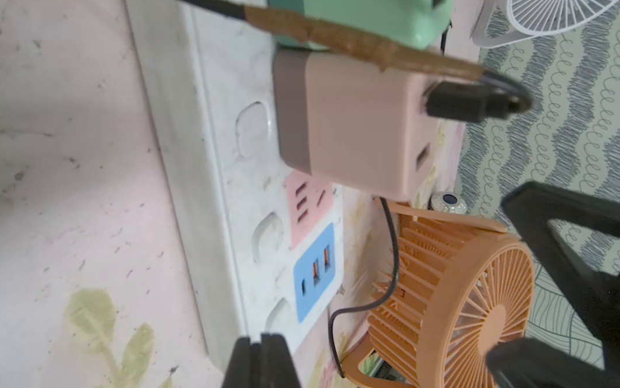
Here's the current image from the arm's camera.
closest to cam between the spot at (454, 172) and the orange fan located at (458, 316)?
The orange fan located at (458, 316).

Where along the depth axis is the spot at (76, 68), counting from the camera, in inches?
Approximately 3.8 inches.

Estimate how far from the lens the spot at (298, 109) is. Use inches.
Approximately 4.9 inches.

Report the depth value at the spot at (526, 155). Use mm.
Approximately 607 millimetres.

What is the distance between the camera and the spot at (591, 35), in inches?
Approximately 21.1 inches.

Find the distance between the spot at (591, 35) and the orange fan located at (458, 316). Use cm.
Approximately 45.4 centimetres.

